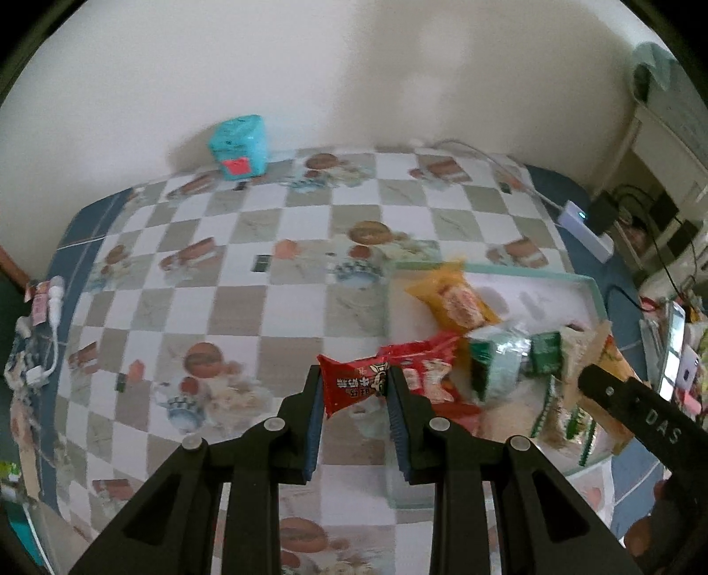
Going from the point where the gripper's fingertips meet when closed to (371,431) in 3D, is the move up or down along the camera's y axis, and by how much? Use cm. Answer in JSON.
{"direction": "down", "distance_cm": 8.1}

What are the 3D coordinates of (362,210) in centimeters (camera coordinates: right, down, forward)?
(1.2, -12.5, 34.7)

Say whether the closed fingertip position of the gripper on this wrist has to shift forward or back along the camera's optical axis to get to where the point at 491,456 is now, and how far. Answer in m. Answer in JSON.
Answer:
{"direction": "back", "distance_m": 0.069}

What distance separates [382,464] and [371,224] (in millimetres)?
274

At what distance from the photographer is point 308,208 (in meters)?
0.351

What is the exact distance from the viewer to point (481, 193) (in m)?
0.368

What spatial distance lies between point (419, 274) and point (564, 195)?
41.5 centimetres

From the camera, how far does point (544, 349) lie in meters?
0.225

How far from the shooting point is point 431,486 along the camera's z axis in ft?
0.646

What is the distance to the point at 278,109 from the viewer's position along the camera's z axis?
35.1 centimetres

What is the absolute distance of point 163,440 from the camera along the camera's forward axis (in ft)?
0.699

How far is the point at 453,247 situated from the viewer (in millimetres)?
317

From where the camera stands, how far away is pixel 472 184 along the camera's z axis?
37.7 centimetres

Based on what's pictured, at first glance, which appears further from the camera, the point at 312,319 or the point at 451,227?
the point at 451,227

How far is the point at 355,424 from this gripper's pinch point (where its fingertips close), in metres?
0.124

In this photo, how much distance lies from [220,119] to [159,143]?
0.148 metres

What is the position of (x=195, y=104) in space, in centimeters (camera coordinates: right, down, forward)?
(-27.0, -34.3, 31.2)

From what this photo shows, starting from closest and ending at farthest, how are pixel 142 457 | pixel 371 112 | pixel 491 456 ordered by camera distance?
pixel 491 456
pixel 142 457
pixel 371 112

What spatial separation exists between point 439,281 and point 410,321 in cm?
5.1

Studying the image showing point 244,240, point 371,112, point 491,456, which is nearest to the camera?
point 491,456

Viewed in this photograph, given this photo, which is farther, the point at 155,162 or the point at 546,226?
the point at 155,162

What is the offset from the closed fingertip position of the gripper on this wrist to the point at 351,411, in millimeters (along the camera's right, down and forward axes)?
(-1, 63, 105)

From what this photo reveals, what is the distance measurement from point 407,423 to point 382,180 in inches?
14.75

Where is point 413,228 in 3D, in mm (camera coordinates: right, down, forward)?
(77, -95, 331)

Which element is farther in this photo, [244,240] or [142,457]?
[244,240]

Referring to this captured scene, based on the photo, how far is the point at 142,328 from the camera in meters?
0.272

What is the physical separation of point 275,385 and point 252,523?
216 millimetres
